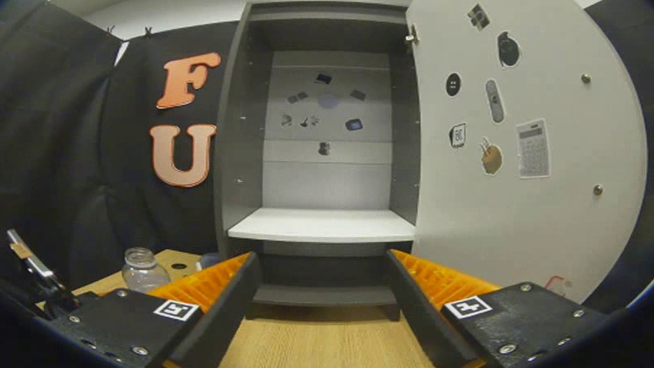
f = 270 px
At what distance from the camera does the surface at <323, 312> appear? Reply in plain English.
Maybe 22.6 in.
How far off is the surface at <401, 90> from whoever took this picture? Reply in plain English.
Around 23.3 in.
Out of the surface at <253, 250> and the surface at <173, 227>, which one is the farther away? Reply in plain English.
The surface at <173, 227>, it's more distant.
